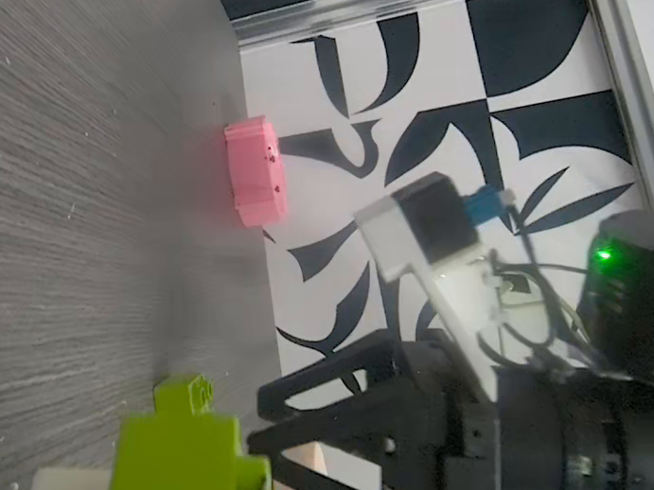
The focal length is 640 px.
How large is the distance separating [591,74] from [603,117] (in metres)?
0.052

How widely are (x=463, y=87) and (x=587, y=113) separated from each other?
13.8 centimetres

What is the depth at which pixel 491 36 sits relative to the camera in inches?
33.71

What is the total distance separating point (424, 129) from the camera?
2.773 ft

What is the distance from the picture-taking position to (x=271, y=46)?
869 mm

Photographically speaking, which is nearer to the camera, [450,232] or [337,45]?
[450,232]

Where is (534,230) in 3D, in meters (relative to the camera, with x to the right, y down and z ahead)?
(0.228, -0.021, 0.825)

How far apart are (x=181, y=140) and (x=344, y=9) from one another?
47.2 cm

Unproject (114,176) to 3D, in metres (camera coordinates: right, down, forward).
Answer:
(-0.106, -0.032, 0.302)

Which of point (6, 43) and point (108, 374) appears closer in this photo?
point (6, 43)

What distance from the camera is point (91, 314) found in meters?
0.252

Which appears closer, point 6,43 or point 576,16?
point 6,43

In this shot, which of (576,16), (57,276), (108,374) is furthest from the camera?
(576,16)

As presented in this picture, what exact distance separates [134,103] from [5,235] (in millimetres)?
177

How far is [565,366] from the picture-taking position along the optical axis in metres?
0.328

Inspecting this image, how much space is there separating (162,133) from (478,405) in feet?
0.777

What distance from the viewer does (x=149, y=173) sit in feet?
1.178

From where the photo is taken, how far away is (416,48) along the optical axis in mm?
859

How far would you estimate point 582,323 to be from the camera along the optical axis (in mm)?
328

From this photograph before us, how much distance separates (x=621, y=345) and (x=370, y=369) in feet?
0.350

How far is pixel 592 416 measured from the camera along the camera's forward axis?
1.005ft

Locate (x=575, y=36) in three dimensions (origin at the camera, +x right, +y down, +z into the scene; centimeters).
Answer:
(28.8, -24.1, 85.0)

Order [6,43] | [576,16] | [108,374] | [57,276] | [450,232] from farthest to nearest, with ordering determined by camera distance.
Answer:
[576,16]
[450,232]
[108,374]
[57,276]
[6,43]
